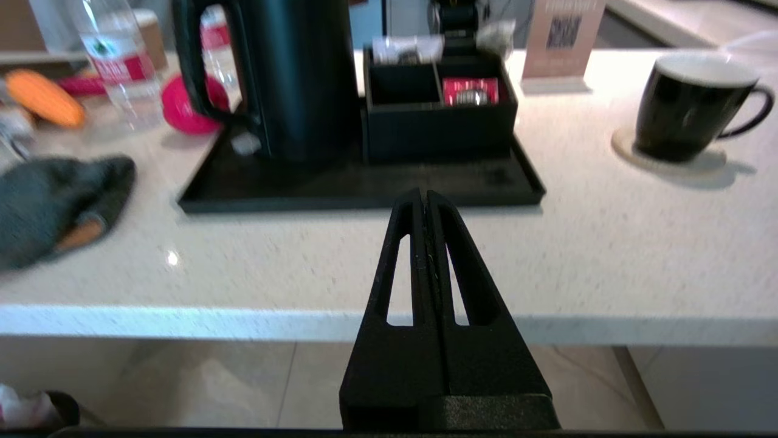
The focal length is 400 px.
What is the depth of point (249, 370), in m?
1.196
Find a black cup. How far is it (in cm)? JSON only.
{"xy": [681, 103], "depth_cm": 39.6}
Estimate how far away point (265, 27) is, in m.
0.362
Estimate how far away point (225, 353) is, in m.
1.237
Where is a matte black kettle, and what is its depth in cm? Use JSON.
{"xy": [304, 79], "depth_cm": 39.5}
